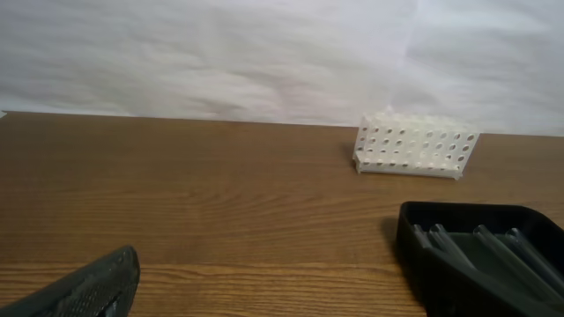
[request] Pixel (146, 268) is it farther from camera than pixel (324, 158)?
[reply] nope
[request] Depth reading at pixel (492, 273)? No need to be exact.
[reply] Its depth is about 12in.
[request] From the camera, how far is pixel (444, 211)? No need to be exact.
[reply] That's 14in.
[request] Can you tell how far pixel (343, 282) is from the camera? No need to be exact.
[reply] Pixel (343, 282) sits about 12in away.
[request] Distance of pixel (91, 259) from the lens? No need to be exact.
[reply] Depth: 12in.
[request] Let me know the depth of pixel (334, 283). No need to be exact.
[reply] Pixel (334, 283) sits about 11in away.
